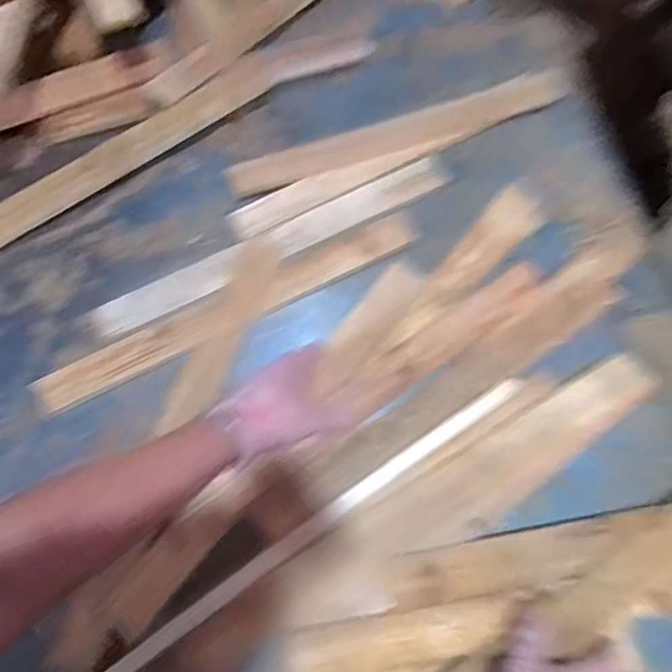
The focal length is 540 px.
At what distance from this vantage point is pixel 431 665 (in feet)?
1.689

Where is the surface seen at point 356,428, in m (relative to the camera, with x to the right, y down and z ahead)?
(0.023, 0.102, 0.595)

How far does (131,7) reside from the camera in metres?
0.793

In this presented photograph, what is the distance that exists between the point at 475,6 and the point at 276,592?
0.940m

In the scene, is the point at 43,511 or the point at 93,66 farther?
the point at 93,66

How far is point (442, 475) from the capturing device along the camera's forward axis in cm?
57.6

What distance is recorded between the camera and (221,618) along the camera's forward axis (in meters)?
0.564

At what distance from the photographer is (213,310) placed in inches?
26.91

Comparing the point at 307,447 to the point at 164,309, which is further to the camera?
the point at 164,309

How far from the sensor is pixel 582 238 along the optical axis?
2.406ft

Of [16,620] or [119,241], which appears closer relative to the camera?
[16,620]

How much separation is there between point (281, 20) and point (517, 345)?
65.3 centimetres

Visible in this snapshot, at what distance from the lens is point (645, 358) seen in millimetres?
634

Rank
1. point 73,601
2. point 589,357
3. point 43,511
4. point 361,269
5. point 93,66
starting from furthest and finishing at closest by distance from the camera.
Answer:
point 93,66 > point 361,269 > point 589,357 > point 73,601 > point 43,511

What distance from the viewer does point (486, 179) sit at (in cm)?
76.6

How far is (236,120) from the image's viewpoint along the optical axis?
2.640 ft

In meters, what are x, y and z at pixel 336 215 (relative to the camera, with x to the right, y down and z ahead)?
(0.000, -0.164, 0.732)

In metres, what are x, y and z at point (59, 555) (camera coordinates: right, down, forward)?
(-0.203, 0.161, 0.396)

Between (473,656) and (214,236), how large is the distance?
0.581m

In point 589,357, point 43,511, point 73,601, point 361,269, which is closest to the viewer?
point 43,511

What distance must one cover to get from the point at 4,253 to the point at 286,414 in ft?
1.683

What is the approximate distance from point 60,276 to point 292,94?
0.432 m

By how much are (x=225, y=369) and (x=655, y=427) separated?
544 mm
